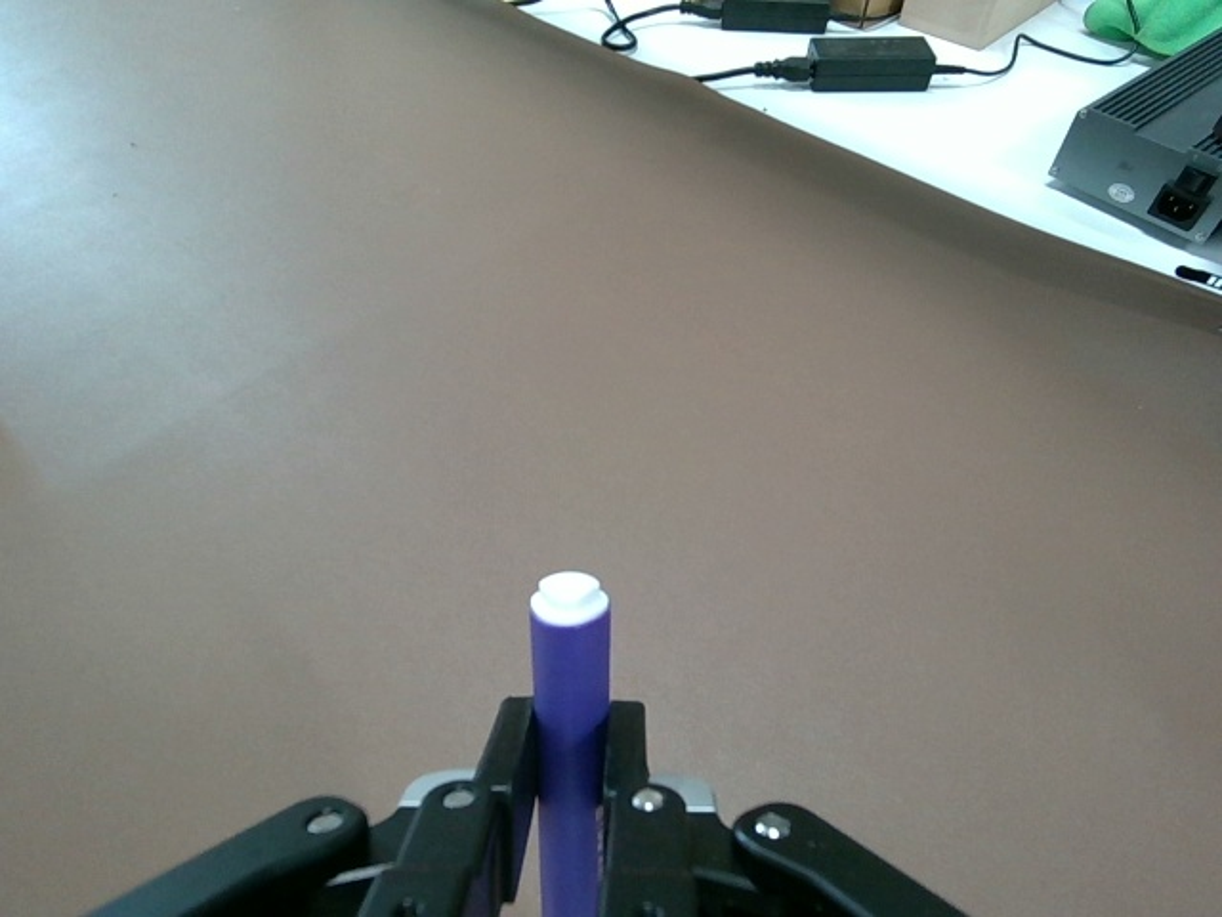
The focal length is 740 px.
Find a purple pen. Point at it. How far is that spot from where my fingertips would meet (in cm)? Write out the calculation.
Where the fingertips would meet: pixel (570, 746), depth: about 16.4 cm
Purple pen: pixel (569, 610), depth: about 13.6 cm
Forward = object depth - fingertip depth = 13.6 - 16.4 = -2.8 cm
Right of the fingertips: about 0.2 cm
Down from the fingertips: about -3.6 cm
Distance = sqrt(forward^2 + right^2 + down^2) = sqrt((-2.8)^2 + 0.2^2 + (-3.6)^2) = 4.6 cm
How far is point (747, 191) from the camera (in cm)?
54.3
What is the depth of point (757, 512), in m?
0.368
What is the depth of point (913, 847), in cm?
27.4
